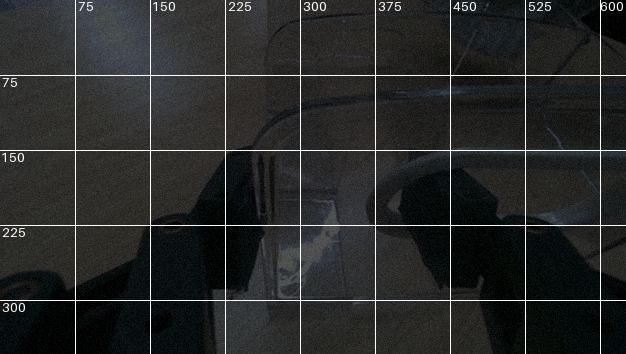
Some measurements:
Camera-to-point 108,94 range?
Maybe 276mm.
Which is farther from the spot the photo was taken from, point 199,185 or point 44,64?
Point 44,64 is the more distant one.
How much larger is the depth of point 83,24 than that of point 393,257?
Depth difference is 136mm.
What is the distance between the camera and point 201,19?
362mm, roughly.
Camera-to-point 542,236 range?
Estimated at 68mm.
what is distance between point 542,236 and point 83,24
436mm
